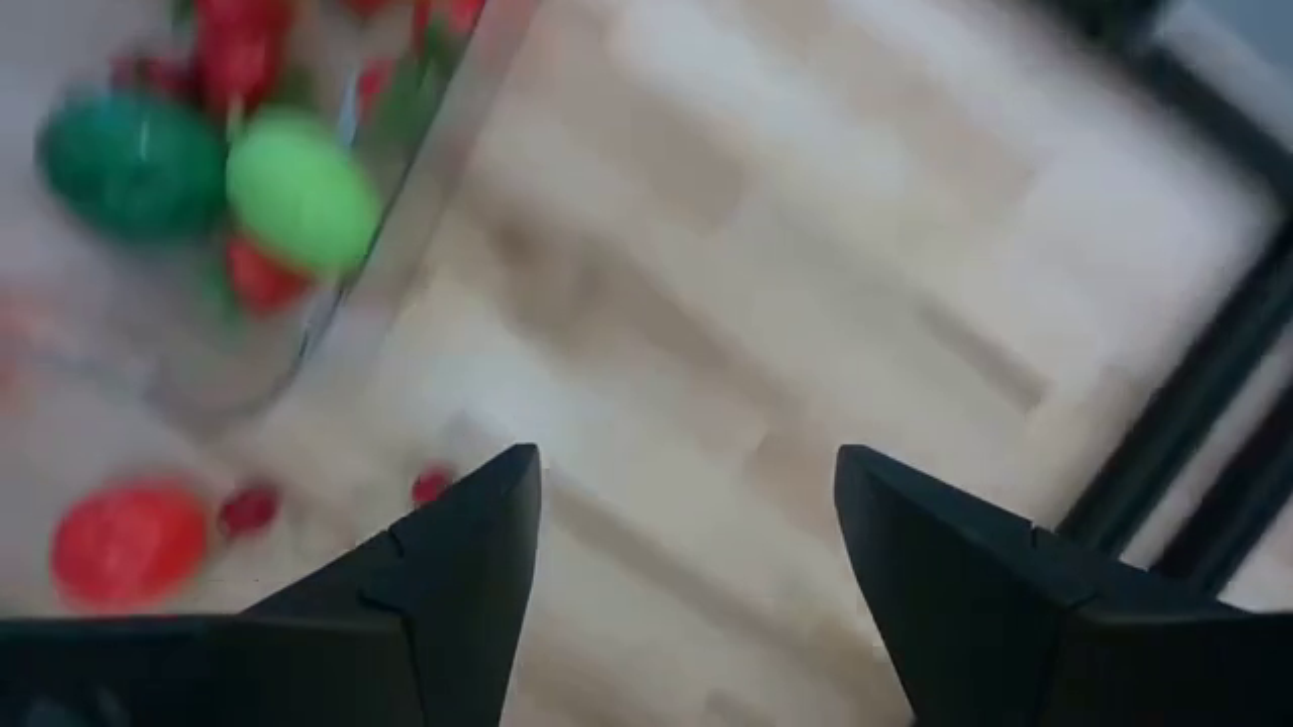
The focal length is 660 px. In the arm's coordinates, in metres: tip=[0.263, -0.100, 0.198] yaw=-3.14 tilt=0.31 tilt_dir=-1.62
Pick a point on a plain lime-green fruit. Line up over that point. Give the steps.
Plain lime-green fruit: at (304, 192)
Going straight down, the gripper lands at: (659, 379)
Error right in the image ≈ -0.143 m
Error up in the image ≈ 0.077 m
Image right, in the arm's axes = (cos(yaw), sin(yaw)) = (cos(-3.14), sin(-3.14)) = (-1.000, -0.002)
Image up, in the arm's axes = (-sin(yaw), cos(yaw)) = (0.002, -1.000)
Move = error right · image right + error up · image up = -0.143 · (-1.000, -0.002) + 0.077 · (0.002, -1.000) = (0.143, -0.077) m
Target = tip + move = (0.263, -0.100) + (0.143, -0.077) = (0.406, -0.177) m
Length of the move = √(0.143² + (-0.077)²) = 0.162 m
Lined up to begin with (within 0.02 m)? 0.162 ≥ 0.02, so no
